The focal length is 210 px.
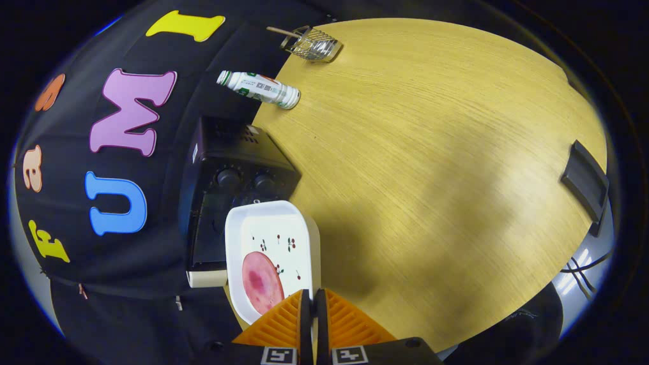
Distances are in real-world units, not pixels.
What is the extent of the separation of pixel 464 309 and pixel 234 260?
28.6cm

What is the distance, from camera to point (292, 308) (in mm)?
105

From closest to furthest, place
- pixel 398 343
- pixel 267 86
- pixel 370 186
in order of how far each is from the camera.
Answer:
pixel 398 343 → pixel 370 186 → pixel 267 86

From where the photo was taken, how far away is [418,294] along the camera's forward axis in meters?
0.21

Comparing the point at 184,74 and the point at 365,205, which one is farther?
the point at 184,74

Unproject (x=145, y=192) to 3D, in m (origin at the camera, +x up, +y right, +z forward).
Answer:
(-0.016, -0.718, 0.619)

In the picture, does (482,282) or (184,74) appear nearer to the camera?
(482,282)

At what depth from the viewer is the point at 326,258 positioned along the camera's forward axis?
32.4 cm

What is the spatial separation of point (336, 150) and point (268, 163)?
0.376 feet

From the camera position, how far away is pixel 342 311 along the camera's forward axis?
0.10m

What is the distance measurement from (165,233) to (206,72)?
792 millimetres

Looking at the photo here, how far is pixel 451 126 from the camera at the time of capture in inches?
8.47

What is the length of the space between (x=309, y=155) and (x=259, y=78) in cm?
22.3

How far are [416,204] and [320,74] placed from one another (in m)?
0.38

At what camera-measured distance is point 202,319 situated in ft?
2.19

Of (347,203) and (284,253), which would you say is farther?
(347,203)

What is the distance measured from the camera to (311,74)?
17.29 inches

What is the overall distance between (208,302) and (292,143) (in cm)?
96.6

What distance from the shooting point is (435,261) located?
206mm

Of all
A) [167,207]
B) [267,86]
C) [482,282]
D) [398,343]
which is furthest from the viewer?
[167,207]

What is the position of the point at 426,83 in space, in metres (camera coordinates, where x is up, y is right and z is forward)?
(0.168, 0.145, 0.243)

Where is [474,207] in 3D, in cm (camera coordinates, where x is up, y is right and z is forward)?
(-2.5, 16.6, 18.6)

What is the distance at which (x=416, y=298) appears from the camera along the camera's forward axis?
0.683 feet
